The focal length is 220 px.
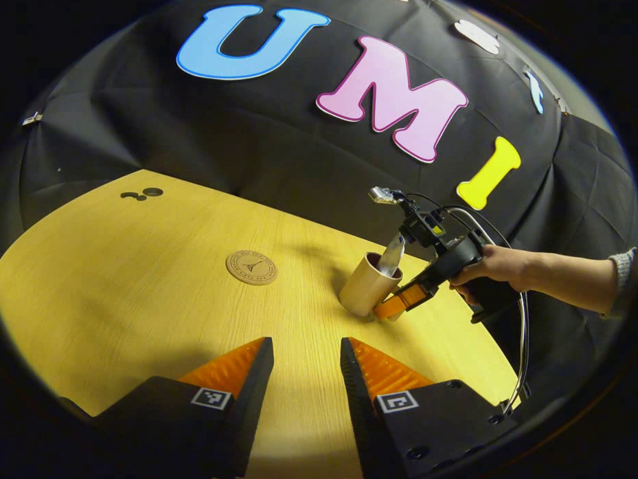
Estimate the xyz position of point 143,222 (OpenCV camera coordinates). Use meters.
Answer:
(-0.322, -0.038, 0.310)

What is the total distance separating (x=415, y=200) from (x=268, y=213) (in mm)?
440

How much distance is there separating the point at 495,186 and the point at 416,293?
0.633 metres

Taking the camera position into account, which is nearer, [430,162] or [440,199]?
[430,162]

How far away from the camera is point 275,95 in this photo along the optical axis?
390mm

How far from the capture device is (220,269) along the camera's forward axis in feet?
1.050

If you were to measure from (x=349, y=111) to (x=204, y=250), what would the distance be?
0.459 meters

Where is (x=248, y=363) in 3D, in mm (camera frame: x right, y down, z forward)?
(-39, 79, 100)

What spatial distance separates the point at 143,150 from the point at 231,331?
598mm

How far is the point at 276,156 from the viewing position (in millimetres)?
511

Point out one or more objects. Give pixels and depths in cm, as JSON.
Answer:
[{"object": "desktop", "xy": [147, 293], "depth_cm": 20.4}, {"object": "coaster", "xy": [251, 266], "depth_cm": 36.6}, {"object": "cup", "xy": [367, 291], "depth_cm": 35.1}]

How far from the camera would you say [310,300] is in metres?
0.354

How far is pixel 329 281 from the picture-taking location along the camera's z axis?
0.435 meters

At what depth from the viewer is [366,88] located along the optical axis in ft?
1.287

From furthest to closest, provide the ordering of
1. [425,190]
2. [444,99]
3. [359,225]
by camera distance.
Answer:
[359,225], [425,190], [444,99]

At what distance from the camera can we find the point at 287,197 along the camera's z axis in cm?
60.7

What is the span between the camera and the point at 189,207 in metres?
0.437

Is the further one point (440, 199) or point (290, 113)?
point (440, 199)
